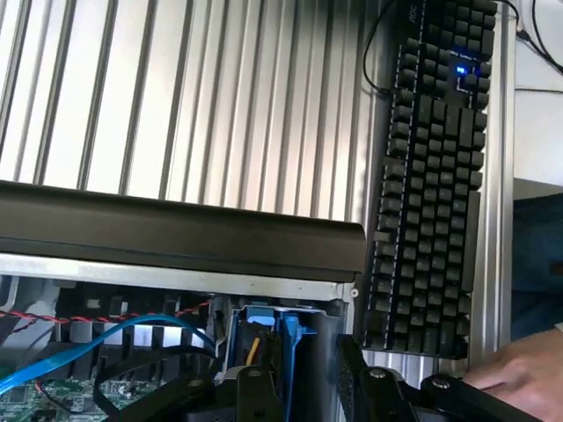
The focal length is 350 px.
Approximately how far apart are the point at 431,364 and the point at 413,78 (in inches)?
12.96

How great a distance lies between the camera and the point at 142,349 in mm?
252

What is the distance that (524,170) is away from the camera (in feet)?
1.97

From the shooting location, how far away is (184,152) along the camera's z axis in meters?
0.37

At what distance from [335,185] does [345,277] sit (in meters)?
0.20

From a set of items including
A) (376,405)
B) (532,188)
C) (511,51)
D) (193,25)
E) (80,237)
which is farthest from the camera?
(532,188)

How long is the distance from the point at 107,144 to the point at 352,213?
274mm

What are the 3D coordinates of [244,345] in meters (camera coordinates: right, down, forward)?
(-0.021, 0.076, 0.200)

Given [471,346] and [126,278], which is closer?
[126,278]

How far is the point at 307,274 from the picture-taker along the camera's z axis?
0.20m

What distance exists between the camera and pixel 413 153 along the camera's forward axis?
383 mm

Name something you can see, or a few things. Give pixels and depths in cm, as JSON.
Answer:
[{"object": "disk", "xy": [263, 321], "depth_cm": 20.7}, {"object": "black keyboard", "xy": [435, 176], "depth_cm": 38.5}, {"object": "table", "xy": [176, 88], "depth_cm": 37.5}]

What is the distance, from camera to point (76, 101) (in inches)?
13.95

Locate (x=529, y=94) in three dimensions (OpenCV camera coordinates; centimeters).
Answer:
(44.5, -21.6, 61.4)

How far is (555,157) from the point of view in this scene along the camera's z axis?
24.19 inches

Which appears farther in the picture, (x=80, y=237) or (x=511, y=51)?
(x=511, y=51)

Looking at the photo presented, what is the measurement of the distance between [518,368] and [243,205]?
0.31 m

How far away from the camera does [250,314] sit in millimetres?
206
